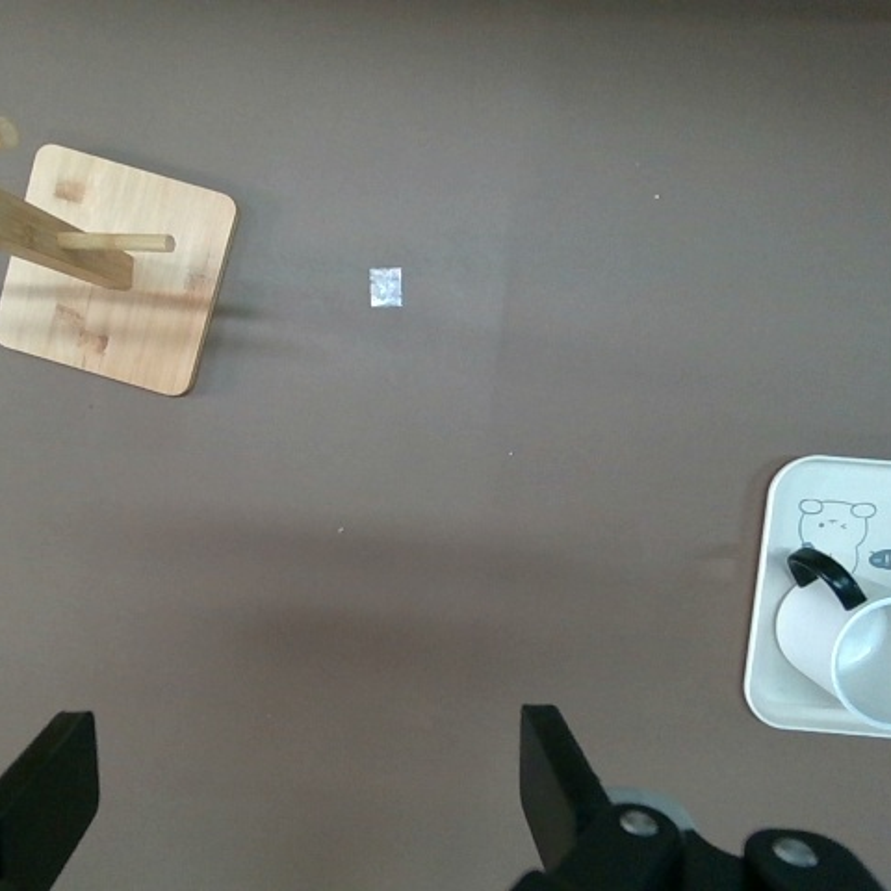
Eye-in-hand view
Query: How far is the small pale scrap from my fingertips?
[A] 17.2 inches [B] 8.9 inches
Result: A
